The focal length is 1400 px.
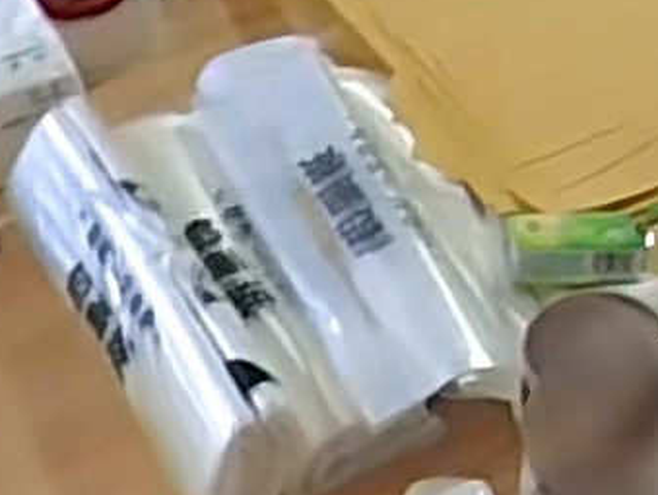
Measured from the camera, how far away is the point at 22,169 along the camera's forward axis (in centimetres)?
88.7

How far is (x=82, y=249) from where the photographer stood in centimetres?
81.5

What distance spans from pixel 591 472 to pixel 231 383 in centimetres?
20.0

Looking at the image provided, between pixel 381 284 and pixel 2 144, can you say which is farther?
pixel 2 144

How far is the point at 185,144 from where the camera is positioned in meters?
0.887

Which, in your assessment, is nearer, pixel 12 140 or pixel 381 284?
pixel 381 284

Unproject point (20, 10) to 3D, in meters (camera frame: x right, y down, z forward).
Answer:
(-0.200, -0.154, 0.939)

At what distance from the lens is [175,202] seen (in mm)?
857

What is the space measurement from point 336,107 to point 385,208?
9.5cm

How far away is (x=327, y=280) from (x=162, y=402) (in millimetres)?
114

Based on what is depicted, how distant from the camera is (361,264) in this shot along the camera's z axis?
77.1 centimetres

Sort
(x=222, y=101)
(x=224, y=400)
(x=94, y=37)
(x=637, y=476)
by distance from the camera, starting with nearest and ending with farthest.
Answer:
1. (x=637, y=476)
2. (x=224, y=400)
3. (x=222, y=101)
4. (x=94, y=37)

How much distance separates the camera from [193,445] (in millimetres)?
708

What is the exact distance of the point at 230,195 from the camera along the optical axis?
84.5 cm

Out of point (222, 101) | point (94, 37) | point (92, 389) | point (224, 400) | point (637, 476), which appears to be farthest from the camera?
point (94, 37)

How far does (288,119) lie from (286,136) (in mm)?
16

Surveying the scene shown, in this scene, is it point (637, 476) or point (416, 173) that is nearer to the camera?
point (637, 476)

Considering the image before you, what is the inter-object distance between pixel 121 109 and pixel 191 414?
0.376 metres

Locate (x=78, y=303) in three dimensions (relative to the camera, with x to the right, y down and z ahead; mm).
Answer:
(-143, 33, 811)

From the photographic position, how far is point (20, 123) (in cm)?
90.3

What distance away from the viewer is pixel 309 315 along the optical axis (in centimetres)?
76.5

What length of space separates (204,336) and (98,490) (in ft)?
0.357

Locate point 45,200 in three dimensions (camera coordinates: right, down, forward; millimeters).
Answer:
(-169, -27, 856)
